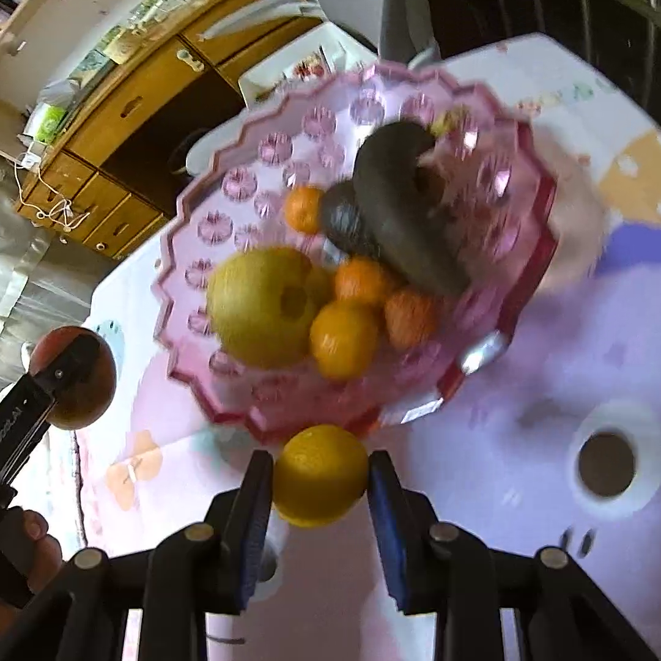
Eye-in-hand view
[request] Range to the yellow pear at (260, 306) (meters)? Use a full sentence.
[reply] Measured from the camera, the yellow pear at (260, 306) is 0.192 meters away.
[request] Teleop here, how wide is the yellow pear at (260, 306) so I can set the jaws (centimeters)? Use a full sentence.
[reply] The real width of the yellow pear at (260, 306) is roughly 6.0 centimeters.
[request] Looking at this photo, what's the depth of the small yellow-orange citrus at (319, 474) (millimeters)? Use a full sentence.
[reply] In camera coordinates, the small yellow-orange citrus at (319, 474) has a depth of 113 millimeters.
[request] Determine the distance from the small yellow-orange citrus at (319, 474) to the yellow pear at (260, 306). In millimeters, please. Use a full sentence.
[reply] A string stretched from the small yellow-orange citrus at (319, 474) to the yellow pear at (260, 306) would measure 107 millimeters.
